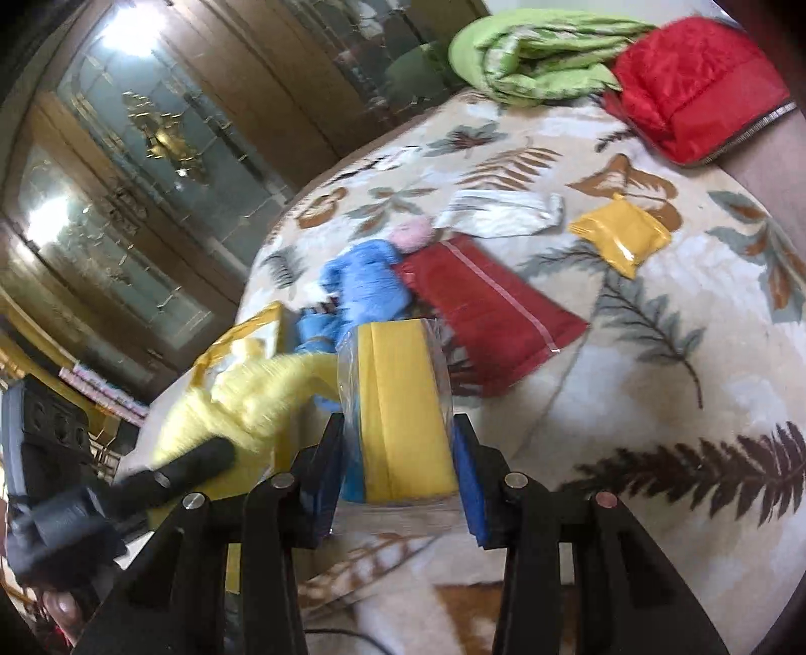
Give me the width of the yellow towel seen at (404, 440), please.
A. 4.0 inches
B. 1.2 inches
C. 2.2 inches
B
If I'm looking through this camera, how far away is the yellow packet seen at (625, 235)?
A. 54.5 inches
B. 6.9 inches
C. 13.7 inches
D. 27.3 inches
B
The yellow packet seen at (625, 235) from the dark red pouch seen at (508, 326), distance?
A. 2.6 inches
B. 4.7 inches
B
